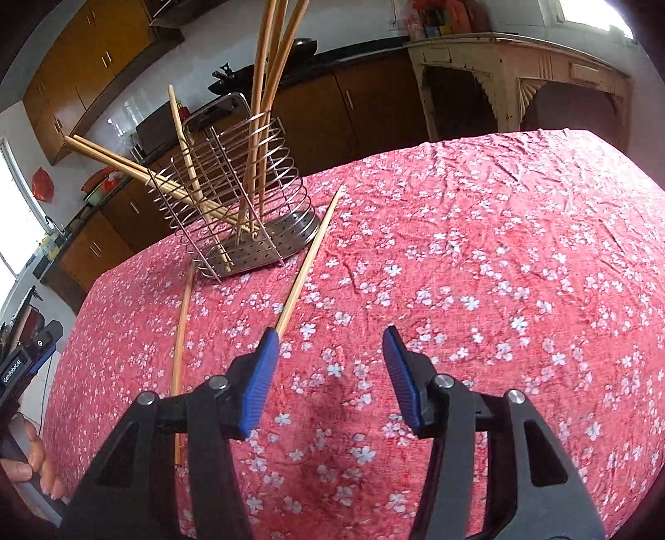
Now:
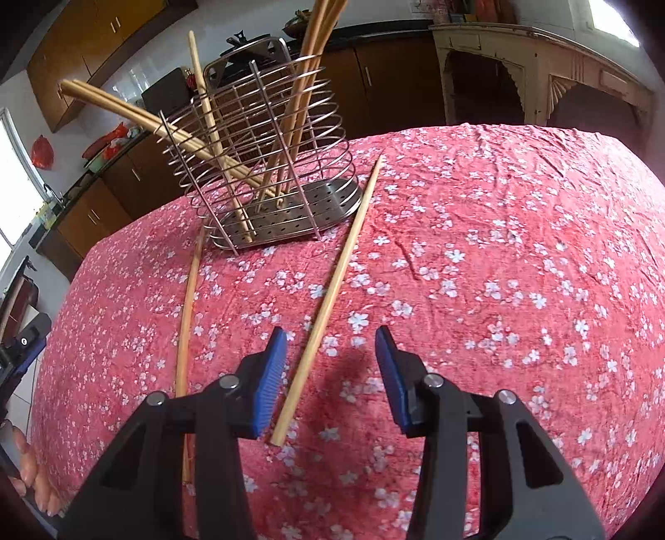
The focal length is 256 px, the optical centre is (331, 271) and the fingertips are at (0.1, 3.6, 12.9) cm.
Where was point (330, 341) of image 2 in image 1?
[285, 347]
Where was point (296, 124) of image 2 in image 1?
[257, 171]
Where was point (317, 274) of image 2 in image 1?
[279, 294]
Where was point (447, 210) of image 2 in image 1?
[392, 230]
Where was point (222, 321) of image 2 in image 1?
[207, 336]
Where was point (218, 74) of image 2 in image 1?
[195, 128]
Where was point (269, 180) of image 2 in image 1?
[243, 217]
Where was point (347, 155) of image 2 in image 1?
[302, 191]
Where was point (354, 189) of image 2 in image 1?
[310, 220]
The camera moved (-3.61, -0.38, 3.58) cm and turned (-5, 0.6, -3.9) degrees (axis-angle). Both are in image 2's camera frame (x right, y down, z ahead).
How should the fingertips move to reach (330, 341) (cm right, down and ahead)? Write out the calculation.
In image 1: (285, 347)
Lens distortion: small
With the camera's turn undone = (285, 347) rotated by (5, -0.6, 3.9) degrees = (279, 320)
Disparity in x = 279 - 330 = -51 px
Pixels from centre = 279 - 331 = -52 px
Depth = (focal length * move right - pixels from centre * move ahead) / disparity = (256 * (-3.61) - (-52) * 3.58) / (-51) = (-924.16 - (-186.16)) / (-51) = -738 / (-51) = 14.5 cm
Right of the camera = (x - centre x) * depth / focal length = (330 - 331) * 14.5 / 256 = -0.1 cm
Down from the camera = (y - centre y) * depth / focal length = (341 - 271) * 14.5 / 256 = 4.0 cm
From the fingertips = (right, down, depth) - fingertips = (-0.1, 4.0, 14.5) - (0.1, 3.6, 12.9) = (-0.2, 0.4, 1.6) cm
Between the fingers? maybe
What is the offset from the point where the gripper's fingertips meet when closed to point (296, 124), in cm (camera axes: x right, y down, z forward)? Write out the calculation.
In image 1: (257, 171)
Lens distortion: too large to triangulate
Depth ~ 17.0 cm
Right of the camera ~ -2.7 cm
Down from the camera ~ -11.1 cm
From the fingertips = (right, down, depth) - fingertips = (-2.7, -11.1, 17.0) - (0.1, 3.6, 12.9) = (-2.8, -14.7, 4.1) cm
Between the fingers? no
